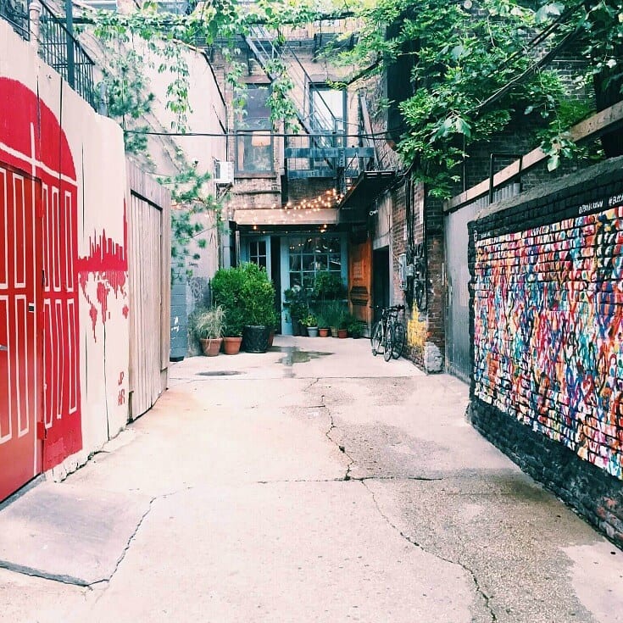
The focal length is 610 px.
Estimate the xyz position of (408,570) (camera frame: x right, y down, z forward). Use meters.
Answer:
(0.52, 1.40, 3.30)

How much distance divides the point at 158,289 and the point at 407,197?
5.25 m

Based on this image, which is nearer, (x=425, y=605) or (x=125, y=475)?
(x=425, y=605)

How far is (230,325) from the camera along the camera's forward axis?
1345cm

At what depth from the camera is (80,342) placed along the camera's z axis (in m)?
5.08

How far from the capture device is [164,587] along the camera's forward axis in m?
3.12

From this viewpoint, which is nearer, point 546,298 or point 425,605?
point 425,605

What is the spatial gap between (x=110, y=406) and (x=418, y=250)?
251 inches

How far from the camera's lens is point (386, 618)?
2811 millimetres

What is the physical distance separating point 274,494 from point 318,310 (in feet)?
43.4

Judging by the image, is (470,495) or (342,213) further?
(342,213)

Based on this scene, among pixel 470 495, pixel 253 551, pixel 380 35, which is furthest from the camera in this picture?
pixel 380 35

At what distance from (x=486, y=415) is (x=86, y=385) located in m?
3.80

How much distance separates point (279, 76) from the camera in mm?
13578

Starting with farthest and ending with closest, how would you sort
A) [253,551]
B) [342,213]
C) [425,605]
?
[342,213] > [253,551] > [425,605]

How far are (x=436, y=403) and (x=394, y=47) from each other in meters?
6.14

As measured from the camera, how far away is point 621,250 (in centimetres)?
366

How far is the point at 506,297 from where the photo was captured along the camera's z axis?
5.65 metres

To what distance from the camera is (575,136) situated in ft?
18.7

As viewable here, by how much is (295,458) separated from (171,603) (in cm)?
259

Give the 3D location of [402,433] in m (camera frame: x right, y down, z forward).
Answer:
(0.95, 1.28, 6.42)

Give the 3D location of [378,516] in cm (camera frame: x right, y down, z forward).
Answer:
(45, 138, 411)

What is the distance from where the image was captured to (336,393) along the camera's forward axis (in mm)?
8625
